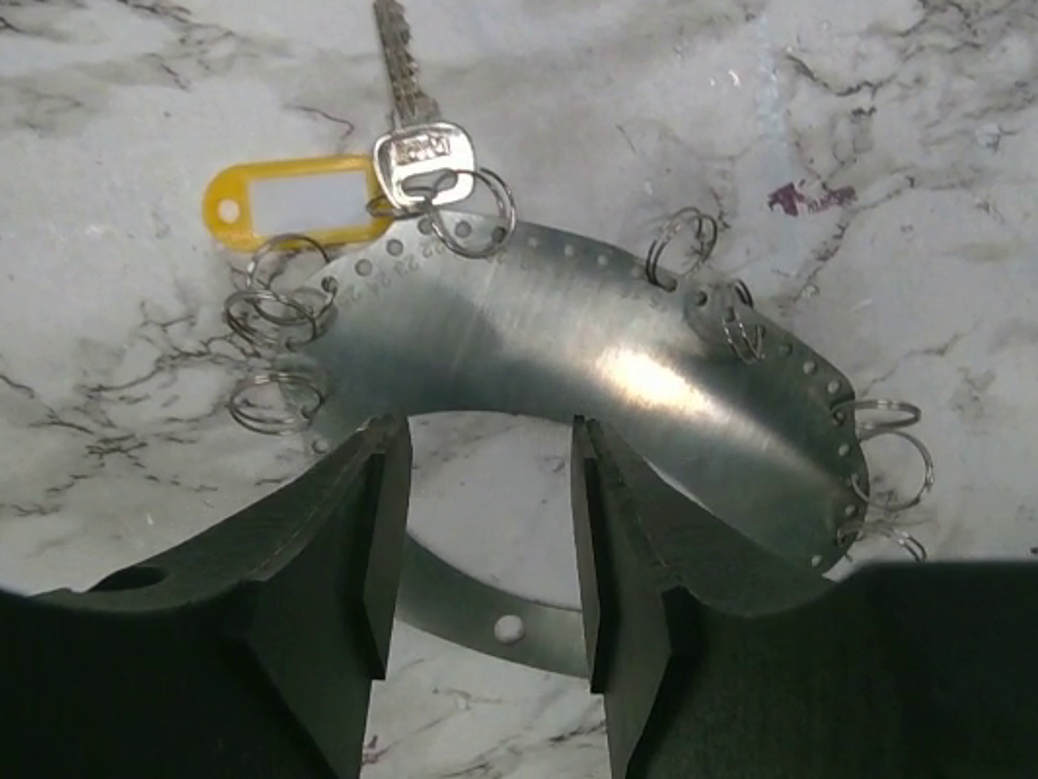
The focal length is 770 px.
How long does the yellow tag measure from end to end?
(A) 1.8 in (B) 2.6 in
(A) 1.8 in
Ignore everything else; how wide is the yellow tag? Measure in inches.
0.7 in
For the log: distance between the yellow tag at pixel x=295, y=203 and the crescent-shaped metal plate at pixel x=538, y=339?
(A) 2.9 in (B) 1.8 in (C) 1.2 in
(A) 2.9 in
